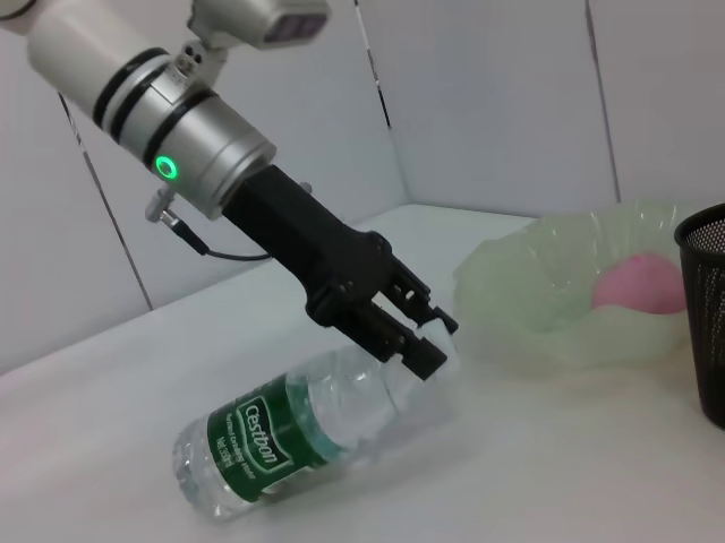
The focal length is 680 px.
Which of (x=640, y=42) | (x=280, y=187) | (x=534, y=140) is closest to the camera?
(x=280, y=187)

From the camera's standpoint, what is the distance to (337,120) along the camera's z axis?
37.77 inches

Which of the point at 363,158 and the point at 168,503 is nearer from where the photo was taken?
the point at 168,503

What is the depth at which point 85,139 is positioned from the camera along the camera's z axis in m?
0.821

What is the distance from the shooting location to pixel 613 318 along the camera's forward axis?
16.02 inches

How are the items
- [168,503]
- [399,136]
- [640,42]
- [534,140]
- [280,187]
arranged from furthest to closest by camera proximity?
[399,136]
[534,140]
[640,42]
[168,503]
[280,187]

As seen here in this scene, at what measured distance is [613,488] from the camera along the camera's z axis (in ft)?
1.165

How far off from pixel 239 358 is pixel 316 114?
0.419 m

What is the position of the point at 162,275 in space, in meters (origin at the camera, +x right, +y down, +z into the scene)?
(-0.271, 0.003, 0.898)

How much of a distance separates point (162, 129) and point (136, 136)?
15 millimetres

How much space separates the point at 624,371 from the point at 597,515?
136 millimetres

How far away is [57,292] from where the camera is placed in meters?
0.842

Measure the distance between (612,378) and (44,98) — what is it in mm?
686

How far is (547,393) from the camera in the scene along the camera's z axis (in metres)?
0.454

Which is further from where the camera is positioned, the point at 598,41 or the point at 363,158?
the point at 363,158

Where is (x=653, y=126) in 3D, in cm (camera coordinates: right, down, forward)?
(24.6, -12.8, 60.1)

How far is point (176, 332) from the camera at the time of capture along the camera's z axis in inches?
30.68

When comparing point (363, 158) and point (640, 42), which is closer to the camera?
point (640, 42)

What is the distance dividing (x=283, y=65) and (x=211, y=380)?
0.470 meters

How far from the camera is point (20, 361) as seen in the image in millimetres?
838

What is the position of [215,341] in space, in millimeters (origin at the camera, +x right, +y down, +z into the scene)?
(-161, 71, 717)

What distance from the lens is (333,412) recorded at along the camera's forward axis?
386mm

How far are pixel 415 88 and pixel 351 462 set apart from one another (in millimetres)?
581
